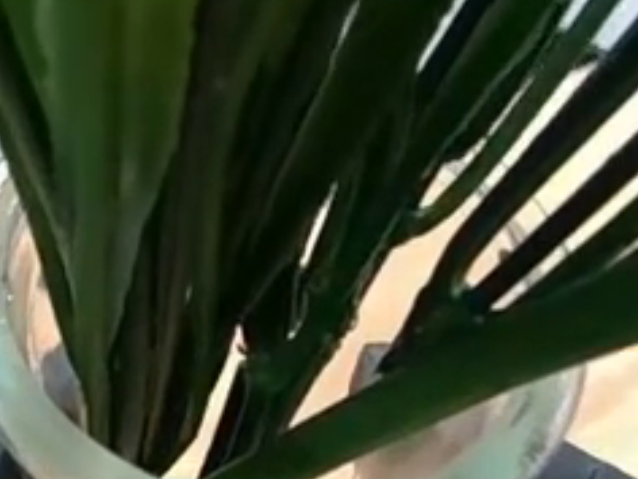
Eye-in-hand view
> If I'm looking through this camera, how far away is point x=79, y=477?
6.4 centimeters
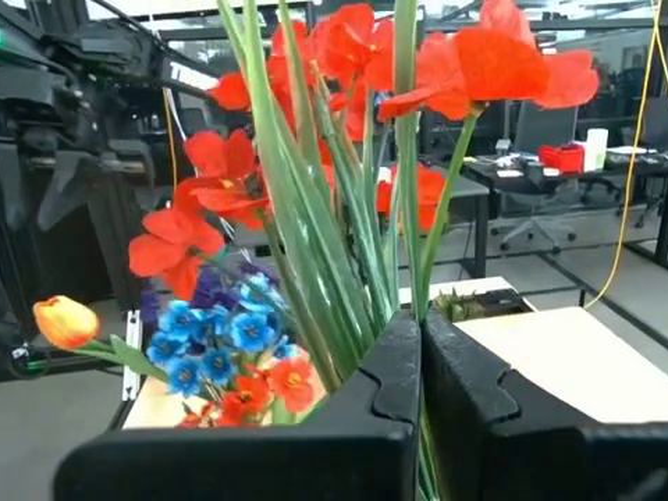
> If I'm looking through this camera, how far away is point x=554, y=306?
256.8 centimeters
